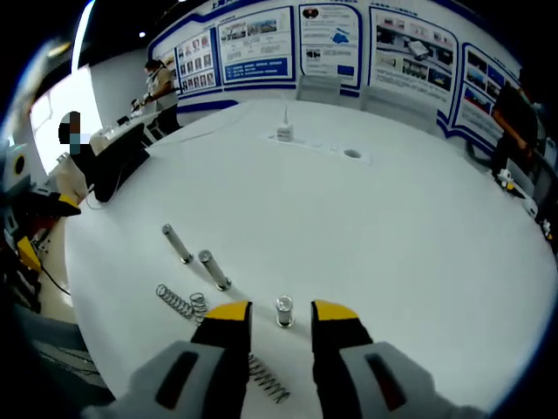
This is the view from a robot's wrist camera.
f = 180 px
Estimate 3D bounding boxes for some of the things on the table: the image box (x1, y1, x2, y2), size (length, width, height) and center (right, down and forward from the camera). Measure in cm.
1. silver metal pin: [276, 295, 295, 328], [1.3, 1.1, 5.7], [0.5, 8.3, 12.9] cm
2. silver metal pin: [199, 250, 232, 291], [1.3, 1.1, 5.7], [-5.9, 5.9, 15.8] cm
3. silver metal pin: [162, 223, 194, 264], [1.7, 0.9, 5.7], [-11.2, 4.1, 18.1] cm

